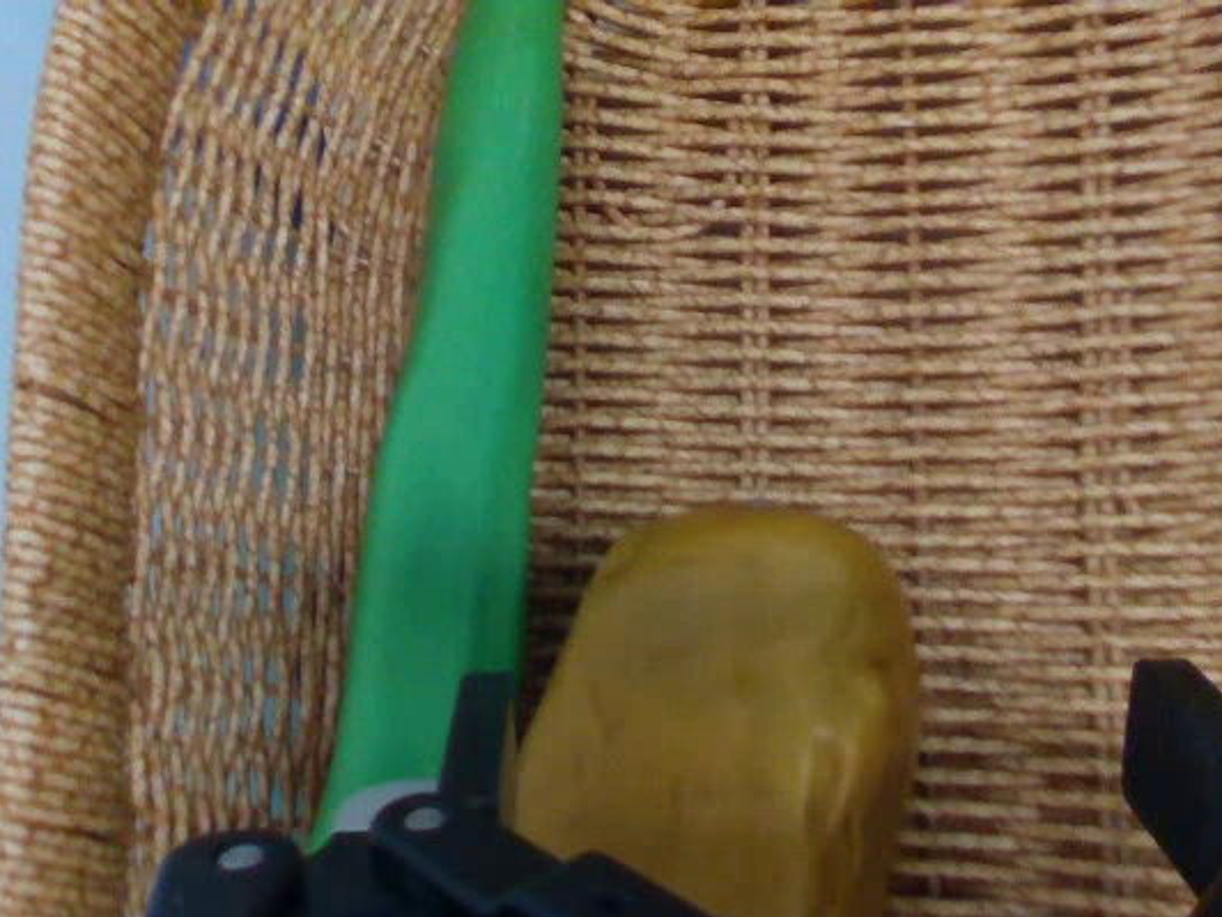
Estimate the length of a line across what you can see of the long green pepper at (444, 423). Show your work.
True span ~ 2.4 cm
Endpoints: (392, 415), (534, 439)
Span in the image = sqrt((534 - 392)**2 + (439 - 415)**2) = 144 px
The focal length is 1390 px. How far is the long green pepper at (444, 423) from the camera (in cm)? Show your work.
Distance = focal length * true span / span in the image = 1390 * 2.4 / 144 = 23.2 cm
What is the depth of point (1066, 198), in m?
0.242
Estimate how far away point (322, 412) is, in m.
0.254
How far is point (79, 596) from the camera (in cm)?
21.5
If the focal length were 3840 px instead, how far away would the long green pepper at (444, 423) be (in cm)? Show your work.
Distance = focal length * true span / span in the image = 3840 * 2.4 / 144 = 64.0 cm
